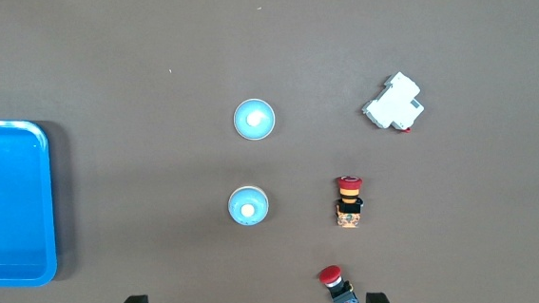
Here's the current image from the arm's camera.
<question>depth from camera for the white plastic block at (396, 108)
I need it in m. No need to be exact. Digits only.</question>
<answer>0.55</answer>
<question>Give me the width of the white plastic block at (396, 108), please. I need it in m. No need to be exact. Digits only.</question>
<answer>0.08</answer>
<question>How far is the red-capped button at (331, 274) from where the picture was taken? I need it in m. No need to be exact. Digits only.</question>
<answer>0.59</answer>
